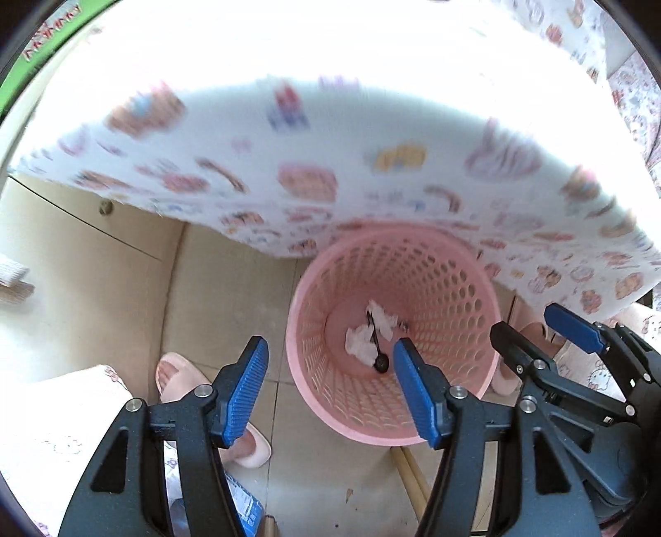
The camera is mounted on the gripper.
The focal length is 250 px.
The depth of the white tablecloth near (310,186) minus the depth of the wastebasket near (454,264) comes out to -0.18 metres.
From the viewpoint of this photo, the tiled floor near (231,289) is 0.45 metres away.
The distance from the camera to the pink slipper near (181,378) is 0.37 metres.
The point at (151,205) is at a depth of 0.13 metres.
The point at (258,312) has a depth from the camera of 0.45 metres.
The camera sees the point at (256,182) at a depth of 0.09 metres.
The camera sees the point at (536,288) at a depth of 0.25 metres.
